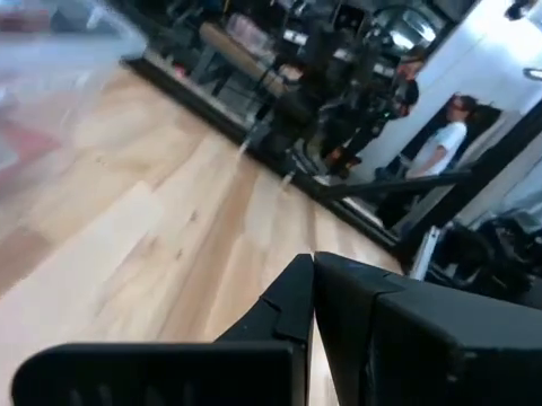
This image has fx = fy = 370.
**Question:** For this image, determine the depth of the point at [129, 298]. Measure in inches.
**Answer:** 11.3 inches

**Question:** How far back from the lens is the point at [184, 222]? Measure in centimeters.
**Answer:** 41.1 centimeters

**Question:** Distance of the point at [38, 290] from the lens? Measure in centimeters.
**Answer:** 24.3 centimeters

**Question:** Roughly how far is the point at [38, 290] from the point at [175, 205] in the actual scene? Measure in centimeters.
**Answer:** 19.4 centimeters

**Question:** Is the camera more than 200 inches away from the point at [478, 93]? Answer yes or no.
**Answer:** no

